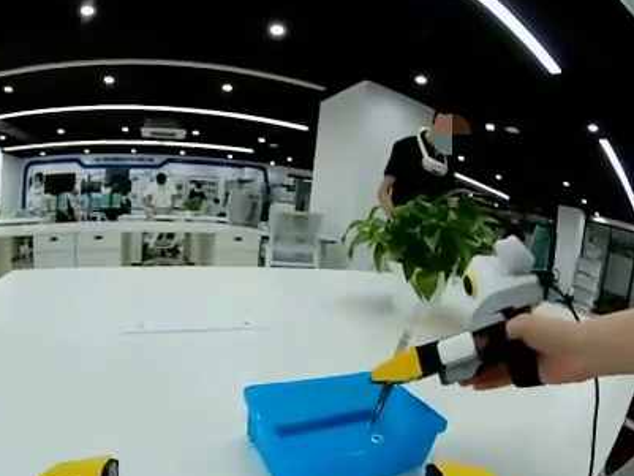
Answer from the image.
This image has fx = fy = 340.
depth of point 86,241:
2.14 meters.
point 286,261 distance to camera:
3.06 meters.
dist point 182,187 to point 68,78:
2.58 meters.
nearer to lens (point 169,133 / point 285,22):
Point 285,22.
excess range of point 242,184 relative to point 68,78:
2.12 meters.
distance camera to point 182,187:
5.05 meters.
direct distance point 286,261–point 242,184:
2.54 meters.
